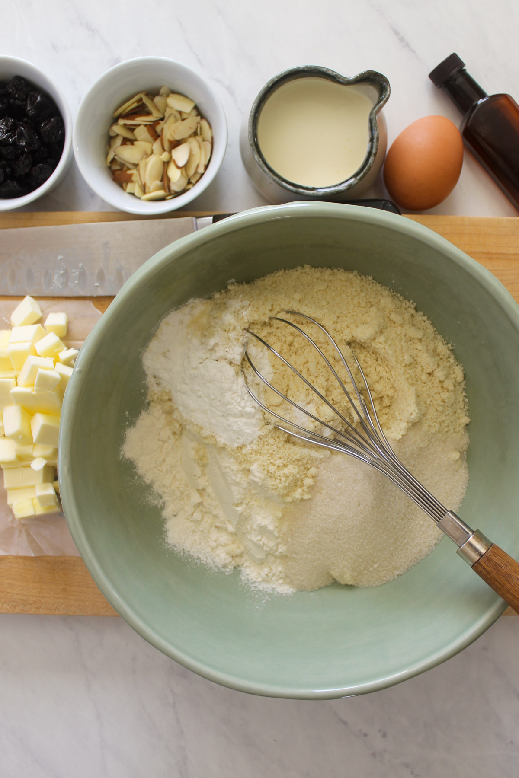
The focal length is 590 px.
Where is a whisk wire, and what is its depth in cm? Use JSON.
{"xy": [354, 438], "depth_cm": 32.3}
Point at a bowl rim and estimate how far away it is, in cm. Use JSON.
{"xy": [94, 345], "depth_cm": 27.9}
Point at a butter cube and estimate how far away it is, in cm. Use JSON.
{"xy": [37, 400], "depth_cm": 33.2}
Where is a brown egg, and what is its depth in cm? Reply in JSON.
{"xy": [424, 163], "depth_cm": 33.0}
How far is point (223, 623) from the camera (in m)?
0.316
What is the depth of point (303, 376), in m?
0.321
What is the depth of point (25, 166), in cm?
33.3
